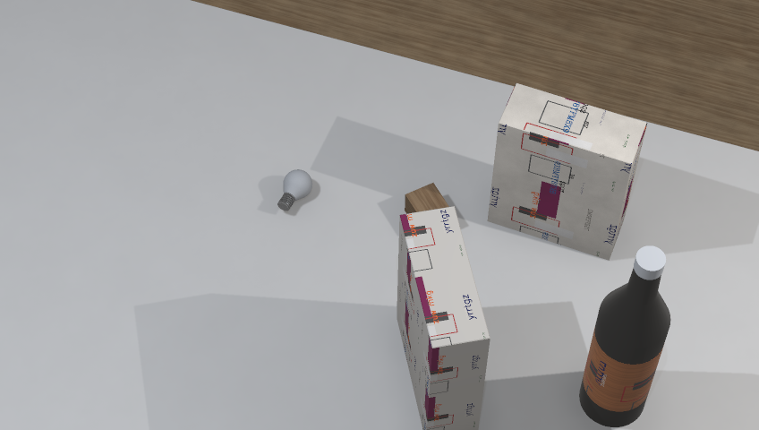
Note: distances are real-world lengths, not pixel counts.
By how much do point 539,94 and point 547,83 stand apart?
1431mm

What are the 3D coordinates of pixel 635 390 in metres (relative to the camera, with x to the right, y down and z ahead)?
(0.281, 0.192, 1.698)

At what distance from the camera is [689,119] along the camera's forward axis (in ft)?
10.33

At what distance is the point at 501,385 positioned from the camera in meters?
1.80

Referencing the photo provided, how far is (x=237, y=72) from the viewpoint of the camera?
2.06 m

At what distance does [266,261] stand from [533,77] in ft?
4.70

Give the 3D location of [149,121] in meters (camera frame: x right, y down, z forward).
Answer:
(-0.299, -0.122, 2.014)

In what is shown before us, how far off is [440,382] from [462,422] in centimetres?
11.0

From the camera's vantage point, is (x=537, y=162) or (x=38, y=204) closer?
(x=537, y=162)

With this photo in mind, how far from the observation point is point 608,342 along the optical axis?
163.4cm

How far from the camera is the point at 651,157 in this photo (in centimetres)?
198.6

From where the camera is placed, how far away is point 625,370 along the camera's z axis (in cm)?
165.9

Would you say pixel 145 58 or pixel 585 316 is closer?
pixel 585 316

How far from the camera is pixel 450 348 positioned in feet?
5.20

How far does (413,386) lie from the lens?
179.5cm

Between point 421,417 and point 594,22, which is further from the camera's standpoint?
point 594,22

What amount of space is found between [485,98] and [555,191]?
0.841 feet
